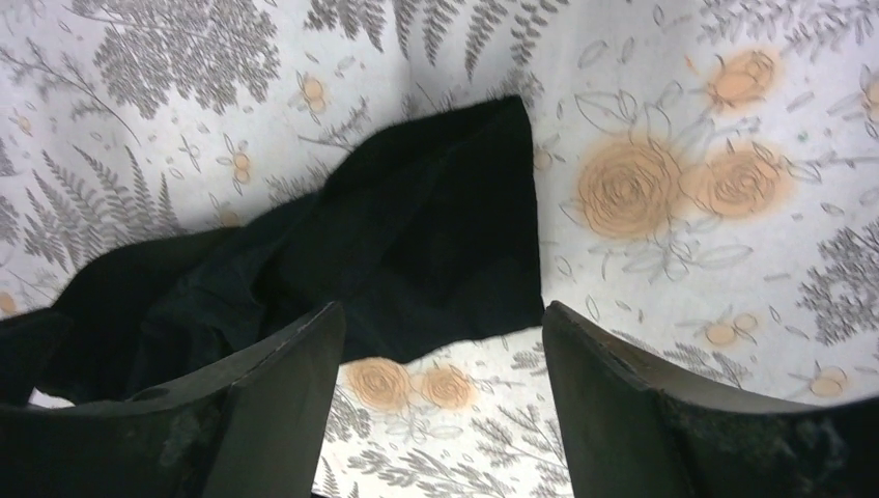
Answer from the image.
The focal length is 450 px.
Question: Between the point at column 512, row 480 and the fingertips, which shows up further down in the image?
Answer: the point at column 512, row 480

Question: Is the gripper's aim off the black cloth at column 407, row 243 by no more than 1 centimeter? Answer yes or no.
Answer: no

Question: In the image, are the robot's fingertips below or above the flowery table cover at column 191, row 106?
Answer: below

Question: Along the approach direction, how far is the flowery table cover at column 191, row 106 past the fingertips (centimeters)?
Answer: 13.4

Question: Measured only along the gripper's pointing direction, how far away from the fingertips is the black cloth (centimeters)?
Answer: 5.1

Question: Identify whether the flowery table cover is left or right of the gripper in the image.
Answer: left

